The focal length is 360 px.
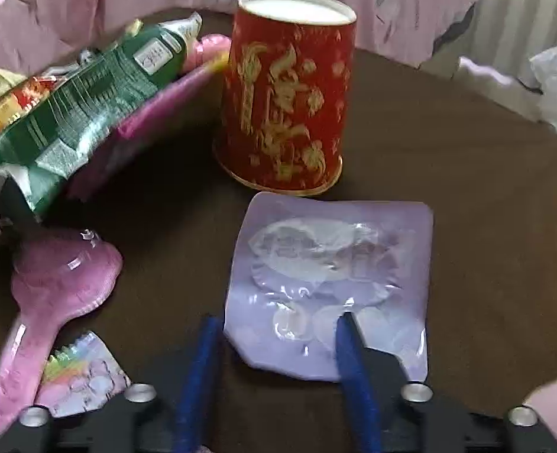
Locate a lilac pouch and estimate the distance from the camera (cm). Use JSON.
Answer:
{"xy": [330, 285], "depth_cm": 13.4}

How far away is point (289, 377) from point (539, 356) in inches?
4.56

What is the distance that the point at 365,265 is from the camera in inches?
5.35

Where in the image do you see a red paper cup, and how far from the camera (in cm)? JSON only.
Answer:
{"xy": [288, 96], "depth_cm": 14.1}

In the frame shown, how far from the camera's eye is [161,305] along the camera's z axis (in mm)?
133

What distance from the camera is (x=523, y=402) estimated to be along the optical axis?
0.373 feet

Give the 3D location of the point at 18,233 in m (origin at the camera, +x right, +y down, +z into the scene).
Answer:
(-0.108, 0.002, 0.125)

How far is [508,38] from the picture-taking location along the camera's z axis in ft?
4.88

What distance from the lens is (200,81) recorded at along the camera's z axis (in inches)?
5.99

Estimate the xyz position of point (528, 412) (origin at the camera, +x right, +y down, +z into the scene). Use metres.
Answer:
(0.059, 0.043, 0.062)

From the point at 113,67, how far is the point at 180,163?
6.2cm

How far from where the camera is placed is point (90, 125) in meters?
0.14

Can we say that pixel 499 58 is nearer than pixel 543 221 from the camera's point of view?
No

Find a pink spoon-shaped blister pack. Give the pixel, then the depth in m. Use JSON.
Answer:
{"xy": [52, 309], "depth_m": 0.119}

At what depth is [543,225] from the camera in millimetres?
184

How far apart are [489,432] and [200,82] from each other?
165mm

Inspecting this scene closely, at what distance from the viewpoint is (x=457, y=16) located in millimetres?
895

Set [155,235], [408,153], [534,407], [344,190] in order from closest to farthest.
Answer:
[534,407]
[155,235]
[344,190]
[408,153]

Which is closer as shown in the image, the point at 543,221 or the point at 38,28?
the point at 543,221

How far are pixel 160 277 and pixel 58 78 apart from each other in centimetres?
17.5
